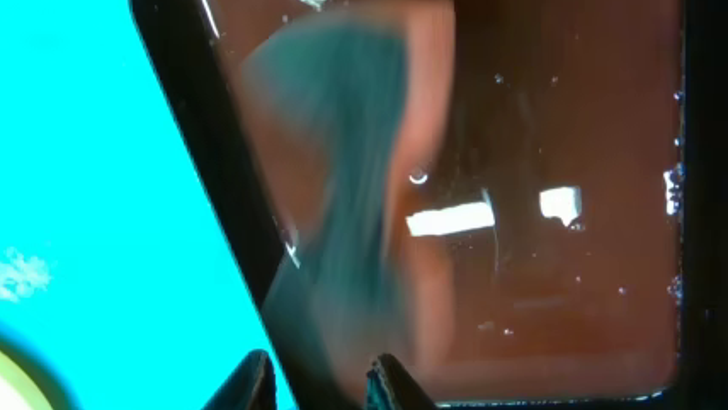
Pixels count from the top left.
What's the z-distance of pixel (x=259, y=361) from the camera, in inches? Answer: Roughly 3.5 inches.
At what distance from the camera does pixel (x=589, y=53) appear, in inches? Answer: Somewhere near 8.3 inches.
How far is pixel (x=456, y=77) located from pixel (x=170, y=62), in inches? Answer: Best guess: 4.4 inches.
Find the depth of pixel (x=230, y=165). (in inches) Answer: About 9.2 inches from the camera.
